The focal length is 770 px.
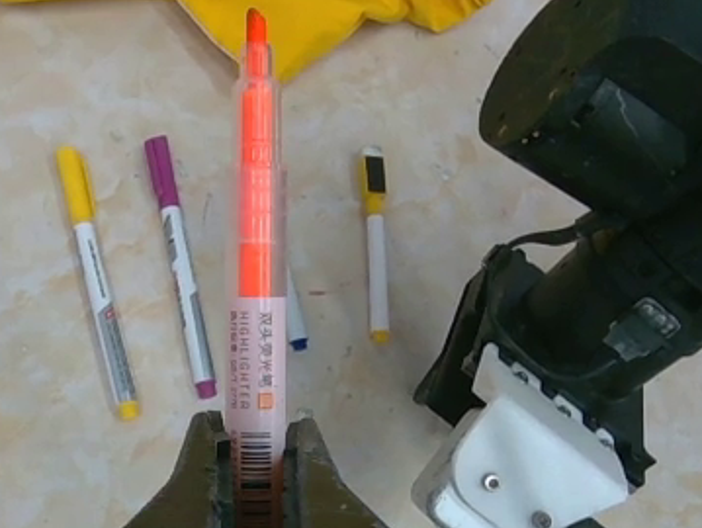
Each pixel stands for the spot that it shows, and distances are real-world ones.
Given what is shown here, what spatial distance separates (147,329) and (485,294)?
16.3cm

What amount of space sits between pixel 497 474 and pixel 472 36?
0.348m

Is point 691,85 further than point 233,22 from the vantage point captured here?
No

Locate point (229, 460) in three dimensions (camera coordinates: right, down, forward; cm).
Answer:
(-1.9, 3.0, 11.4)

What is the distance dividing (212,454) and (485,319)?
0.195 meters

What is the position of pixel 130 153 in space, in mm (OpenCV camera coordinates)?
(-117, -58, 400)

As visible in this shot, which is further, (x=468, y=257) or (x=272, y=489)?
(x=468, y=257)

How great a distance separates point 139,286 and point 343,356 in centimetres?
11.2

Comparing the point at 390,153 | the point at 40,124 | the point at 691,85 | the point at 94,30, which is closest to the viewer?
the point at 691,85

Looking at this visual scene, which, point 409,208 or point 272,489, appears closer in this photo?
point 272,489

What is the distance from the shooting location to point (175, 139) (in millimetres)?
413

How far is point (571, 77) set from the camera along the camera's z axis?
0.223 metres

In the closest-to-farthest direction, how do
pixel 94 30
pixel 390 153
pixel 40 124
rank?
pixel 40 124, pixel 94 30, pixel 390 153

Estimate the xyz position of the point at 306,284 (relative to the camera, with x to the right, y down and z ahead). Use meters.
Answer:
(-0.025, 0.011, 0.410)

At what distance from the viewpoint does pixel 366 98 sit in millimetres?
468

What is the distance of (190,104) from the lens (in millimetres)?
424

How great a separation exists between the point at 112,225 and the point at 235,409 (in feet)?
0.946

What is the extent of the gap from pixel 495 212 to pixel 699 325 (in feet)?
0.680

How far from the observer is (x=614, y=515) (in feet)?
1.403

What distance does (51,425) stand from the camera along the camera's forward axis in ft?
1.105

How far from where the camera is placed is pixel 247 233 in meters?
0.117

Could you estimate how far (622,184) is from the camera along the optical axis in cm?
24.3

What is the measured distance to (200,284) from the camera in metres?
0.388
